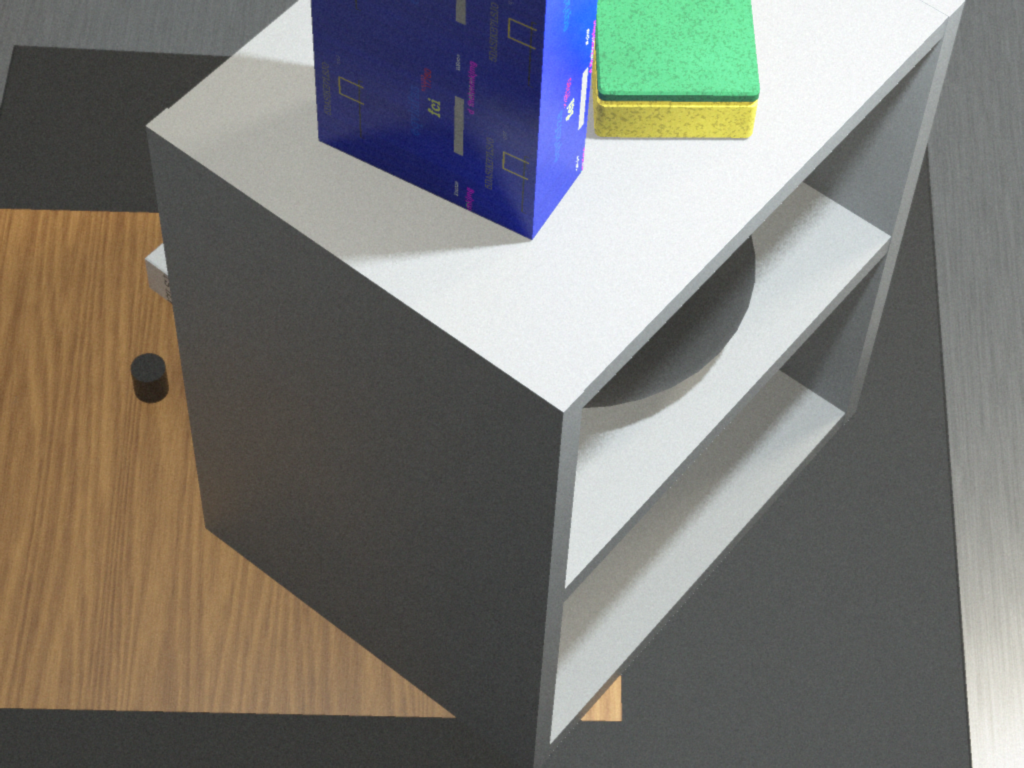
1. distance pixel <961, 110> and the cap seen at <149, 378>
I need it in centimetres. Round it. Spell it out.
one hundred fourteen centimetres
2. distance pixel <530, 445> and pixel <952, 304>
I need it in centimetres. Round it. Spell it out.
one hundred twenty centimetres
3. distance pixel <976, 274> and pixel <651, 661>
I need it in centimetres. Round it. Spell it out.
ninety-nine centimetres
